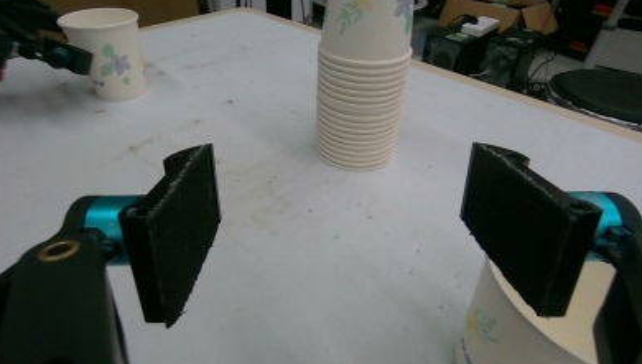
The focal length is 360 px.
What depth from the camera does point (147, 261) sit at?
6.8 cm

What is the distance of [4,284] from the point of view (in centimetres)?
6.2

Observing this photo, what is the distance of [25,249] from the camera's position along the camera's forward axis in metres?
0.229

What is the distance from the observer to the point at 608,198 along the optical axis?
8.6 cm

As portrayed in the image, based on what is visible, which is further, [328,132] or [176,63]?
[176,63]

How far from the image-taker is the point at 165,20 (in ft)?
6.028

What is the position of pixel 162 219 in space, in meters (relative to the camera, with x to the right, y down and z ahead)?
(-0.032, 0.008, 0.071)

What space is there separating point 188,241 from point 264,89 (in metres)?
0.365

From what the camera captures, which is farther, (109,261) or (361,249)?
(361,249)

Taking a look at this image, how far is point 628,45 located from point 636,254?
1.889m

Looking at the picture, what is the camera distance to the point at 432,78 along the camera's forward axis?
46.5 centimetres

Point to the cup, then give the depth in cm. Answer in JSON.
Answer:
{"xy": [530, 335], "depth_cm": 12.1}

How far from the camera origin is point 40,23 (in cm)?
35.9

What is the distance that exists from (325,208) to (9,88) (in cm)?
41.4

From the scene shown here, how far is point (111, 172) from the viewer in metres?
0.294

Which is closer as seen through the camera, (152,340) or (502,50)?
(152,340)

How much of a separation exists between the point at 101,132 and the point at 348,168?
0.242 m

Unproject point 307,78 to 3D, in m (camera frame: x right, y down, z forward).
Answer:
(-0.018, -0.131, 0.454)
